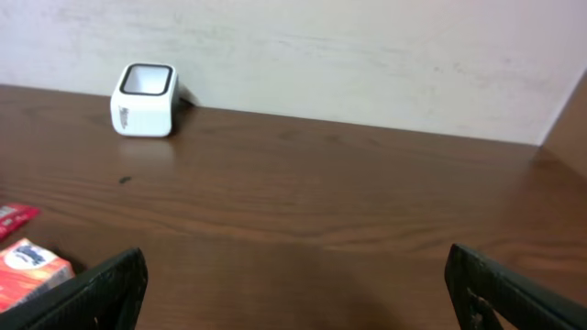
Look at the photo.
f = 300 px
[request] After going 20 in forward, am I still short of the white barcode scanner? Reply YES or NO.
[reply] NO
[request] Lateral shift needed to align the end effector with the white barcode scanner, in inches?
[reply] 9 to the left
